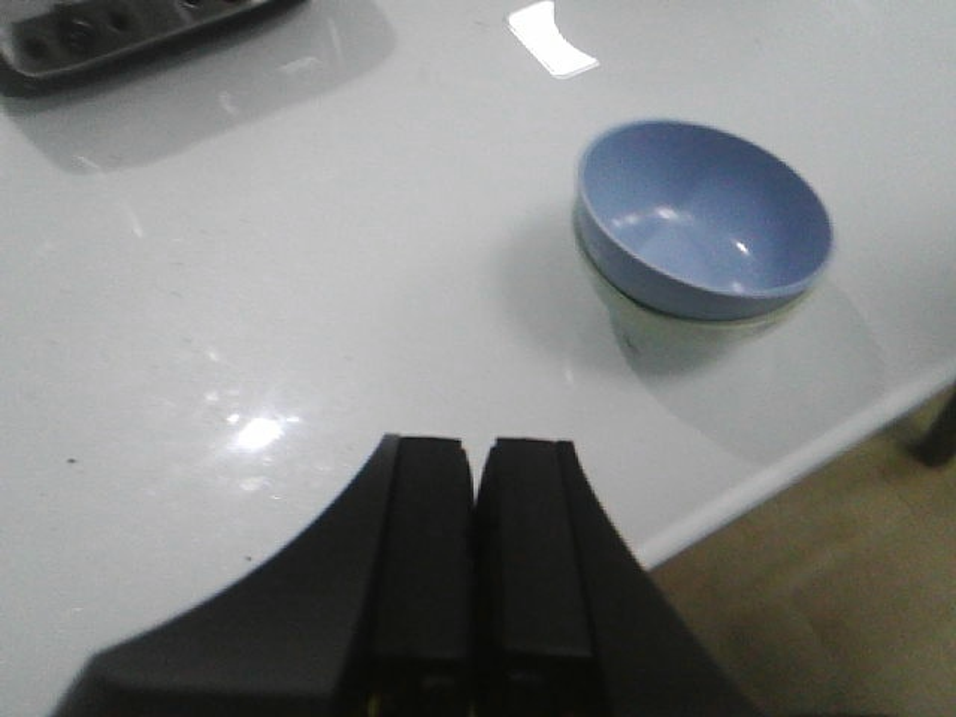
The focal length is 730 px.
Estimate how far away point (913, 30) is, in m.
0.56
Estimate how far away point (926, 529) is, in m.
1.12
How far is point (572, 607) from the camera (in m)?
0.08
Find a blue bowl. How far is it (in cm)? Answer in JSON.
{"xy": [692, 217], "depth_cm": 43.7}
